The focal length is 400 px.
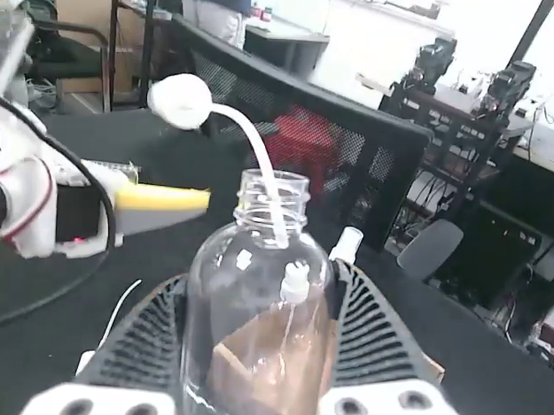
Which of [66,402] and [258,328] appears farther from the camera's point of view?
[258,328]

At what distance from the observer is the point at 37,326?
0.35m

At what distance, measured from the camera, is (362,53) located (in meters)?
2.22

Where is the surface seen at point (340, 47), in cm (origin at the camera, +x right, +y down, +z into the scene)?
(36.2, -91.0, 228.6)

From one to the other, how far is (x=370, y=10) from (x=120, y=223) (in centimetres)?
224.0

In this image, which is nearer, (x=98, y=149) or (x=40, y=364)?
(x=40, y=364)

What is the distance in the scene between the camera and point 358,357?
8.9cm

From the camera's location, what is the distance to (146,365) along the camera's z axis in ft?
0.29

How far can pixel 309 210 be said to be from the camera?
0.59 m

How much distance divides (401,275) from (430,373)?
462mm

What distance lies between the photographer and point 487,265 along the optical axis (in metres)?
1.67

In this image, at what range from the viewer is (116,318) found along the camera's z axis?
1.227 ft

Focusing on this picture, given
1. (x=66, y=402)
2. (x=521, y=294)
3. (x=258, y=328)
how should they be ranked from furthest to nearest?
(x=521, y=294) → (x=258, y=328) → (x=66, y=402)

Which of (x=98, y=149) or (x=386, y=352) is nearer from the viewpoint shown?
(x=386, y=352)

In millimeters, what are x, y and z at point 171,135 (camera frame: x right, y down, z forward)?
(-179, -122, 683)

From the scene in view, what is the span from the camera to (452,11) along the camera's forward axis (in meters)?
1.90

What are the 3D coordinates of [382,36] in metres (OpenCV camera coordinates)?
(0.555, -0.900, 2.124)

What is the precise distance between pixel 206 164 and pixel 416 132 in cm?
31.3

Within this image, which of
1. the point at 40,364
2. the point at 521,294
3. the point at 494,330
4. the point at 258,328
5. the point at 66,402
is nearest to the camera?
the point at 66,402

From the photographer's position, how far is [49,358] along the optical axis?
0.33 metres

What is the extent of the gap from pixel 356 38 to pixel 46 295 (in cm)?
219.5

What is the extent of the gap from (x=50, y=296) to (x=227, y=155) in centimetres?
36.1

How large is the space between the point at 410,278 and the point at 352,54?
78.40 inches
